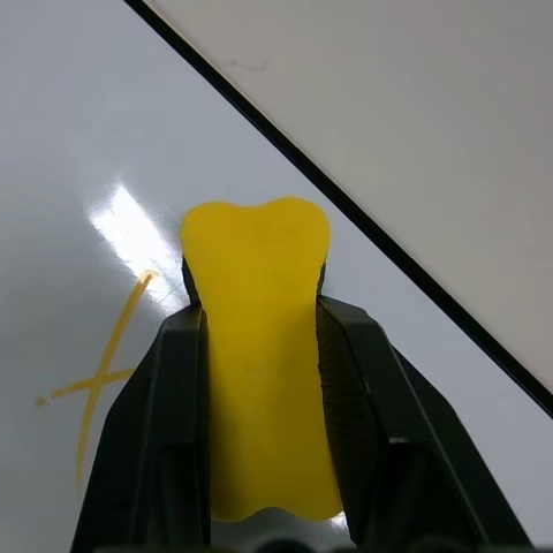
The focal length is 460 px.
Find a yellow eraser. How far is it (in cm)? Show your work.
Location: (256, 347)
Edge pixels: (254, 205), (268, 506)
Apparent size = sqrt((268 - 254)^2 + (506 - 205)^2) = 301 px
Physical size ≈ 6.1 cm
Depth = focal length * physical size / apparent size = 460 * 6.1 / 301 = 9.3 cm
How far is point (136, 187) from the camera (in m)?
0.128
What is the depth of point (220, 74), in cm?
13.8
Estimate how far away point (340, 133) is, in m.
0.130
